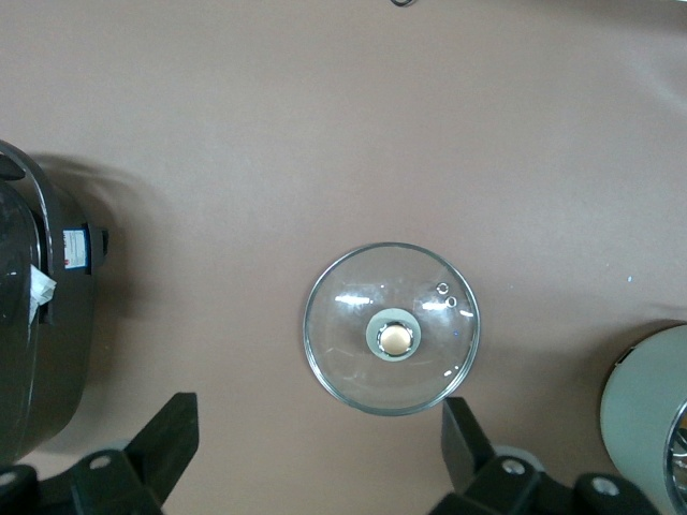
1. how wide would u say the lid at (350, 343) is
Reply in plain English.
Looks like 242mm.
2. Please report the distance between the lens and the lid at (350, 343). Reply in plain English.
Its depth is about 574mm.
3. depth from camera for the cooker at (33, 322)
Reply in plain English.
Its depth is about 428mm.
